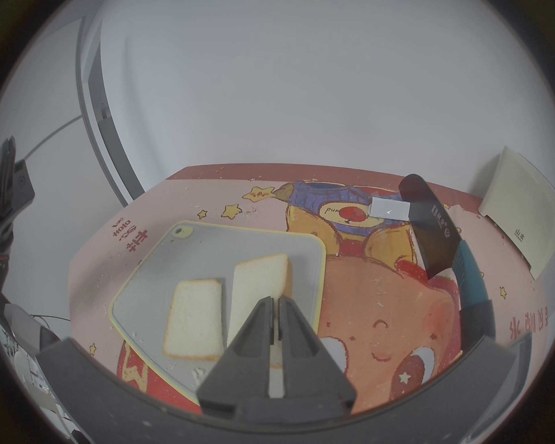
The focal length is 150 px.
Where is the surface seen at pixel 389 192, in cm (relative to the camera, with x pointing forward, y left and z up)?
(23.8, -20.9, 5.5)

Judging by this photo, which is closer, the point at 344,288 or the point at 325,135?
the point at 344,288

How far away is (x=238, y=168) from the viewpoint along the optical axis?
432 millimetres

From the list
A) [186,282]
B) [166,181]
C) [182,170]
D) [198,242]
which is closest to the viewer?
[186,282]

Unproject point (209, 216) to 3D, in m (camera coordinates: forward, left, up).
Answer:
(0.256, 0.121, 0.010)

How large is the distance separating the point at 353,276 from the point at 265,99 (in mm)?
416

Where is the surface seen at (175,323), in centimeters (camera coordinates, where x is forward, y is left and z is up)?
(10.8, 9.5, -9.6)

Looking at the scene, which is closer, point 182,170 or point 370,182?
point 370,182

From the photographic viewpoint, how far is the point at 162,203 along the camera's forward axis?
34.4 centimetres

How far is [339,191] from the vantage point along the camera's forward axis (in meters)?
0.260

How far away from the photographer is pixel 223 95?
13.30 inches

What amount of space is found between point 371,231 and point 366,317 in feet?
0.369

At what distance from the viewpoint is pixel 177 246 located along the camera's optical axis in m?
0.204

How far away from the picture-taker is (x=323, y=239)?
0.599ft

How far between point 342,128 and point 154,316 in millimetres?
457

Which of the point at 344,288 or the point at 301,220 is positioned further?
the point at 301,220

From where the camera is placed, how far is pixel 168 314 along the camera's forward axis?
0.125 m

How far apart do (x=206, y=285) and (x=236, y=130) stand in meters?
0.428

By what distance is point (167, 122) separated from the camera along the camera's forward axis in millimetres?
479

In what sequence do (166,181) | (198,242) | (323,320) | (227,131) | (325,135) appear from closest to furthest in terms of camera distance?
1. (323,320)
2. (198,242)
3. (325,135)
4. (227,131)
5. (166,181)

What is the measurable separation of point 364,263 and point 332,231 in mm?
59

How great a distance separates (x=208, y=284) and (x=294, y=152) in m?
0.361

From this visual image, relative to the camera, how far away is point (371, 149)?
0.287m
